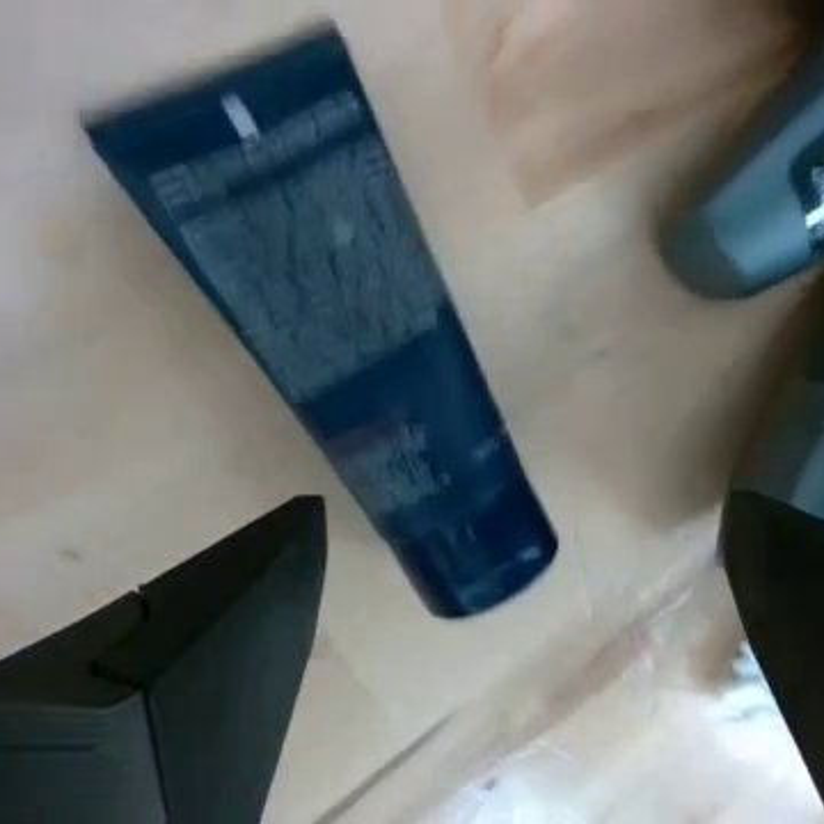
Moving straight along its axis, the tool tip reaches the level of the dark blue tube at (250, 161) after 3 centimetres.
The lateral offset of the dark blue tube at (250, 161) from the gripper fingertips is 5 centimetres left.
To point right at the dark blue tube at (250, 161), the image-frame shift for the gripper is up.
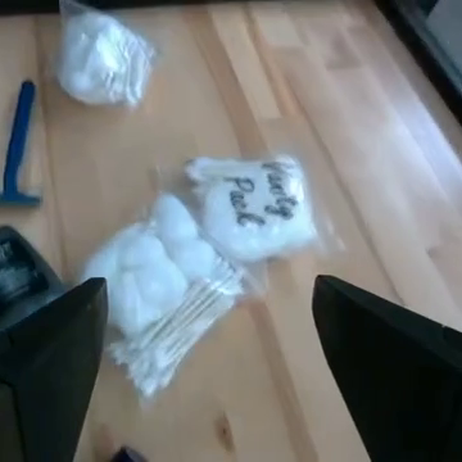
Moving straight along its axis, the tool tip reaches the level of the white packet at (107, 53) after 25 centimetres.
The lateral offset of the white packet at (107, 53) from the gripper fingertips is 7 centimetres left.
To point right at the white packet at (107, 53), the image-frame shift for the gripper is up.
